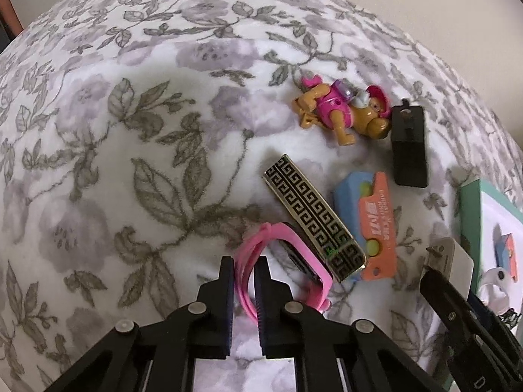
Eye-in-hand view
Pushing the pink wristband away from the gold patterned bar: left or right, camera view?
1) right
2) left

2)

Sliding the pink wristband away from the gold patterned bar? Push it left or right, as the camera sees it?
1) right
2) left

2)

